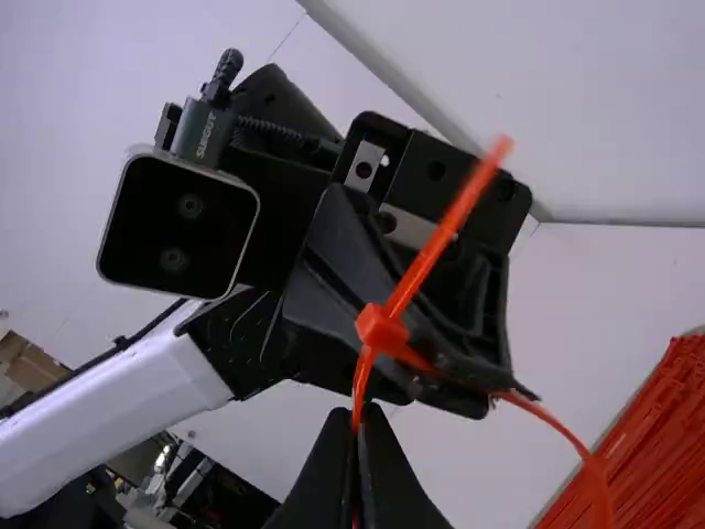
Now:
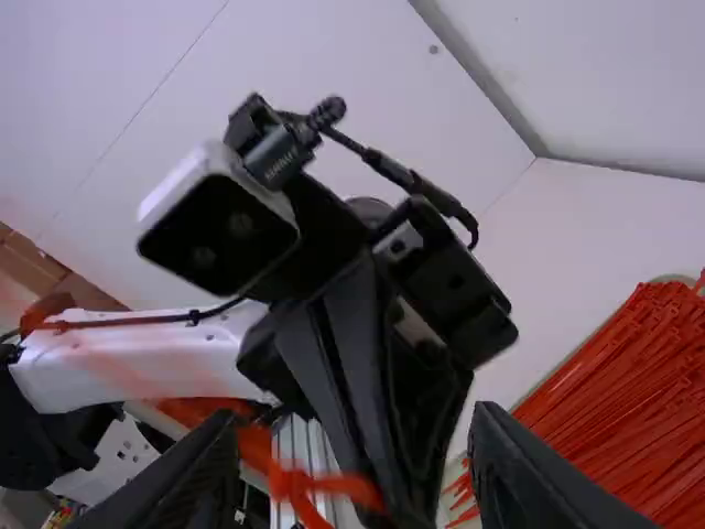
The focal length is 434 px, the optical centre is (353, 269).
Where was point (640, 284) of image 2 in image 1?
[673, 339]
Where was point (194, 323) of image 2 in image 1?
moved
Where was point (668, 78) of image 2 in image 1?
[654, 133]
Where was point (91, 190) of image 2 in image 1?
[101, 292]
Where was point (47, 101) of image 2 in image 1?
[62, 212]
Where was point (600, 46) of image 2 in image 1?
[583, 112]
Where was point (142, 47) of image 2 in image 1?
hidden
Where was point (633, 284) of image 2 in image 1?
[665, 340]
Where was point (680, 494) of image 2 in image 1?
out of view
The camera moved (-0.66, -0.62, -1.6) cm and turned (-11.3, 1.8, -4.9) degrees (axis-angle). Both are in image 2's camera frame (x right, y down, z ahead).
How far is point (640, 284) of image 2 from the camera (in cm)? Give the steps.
In image 1: (673, 339)
Lens distortion: small
Corrected for the turn = (673, 339) rotated by (11.3, -1.8, 4.9) degrees = (644, 278)
Parallax in y = 278 - 284 = -6 px, too small to triangulate
Depth: about 49.3 cm
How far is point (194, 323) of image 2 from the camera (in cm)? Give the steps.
In image 1: it moved, so can't triangulate
Depth: about 30.0 cm
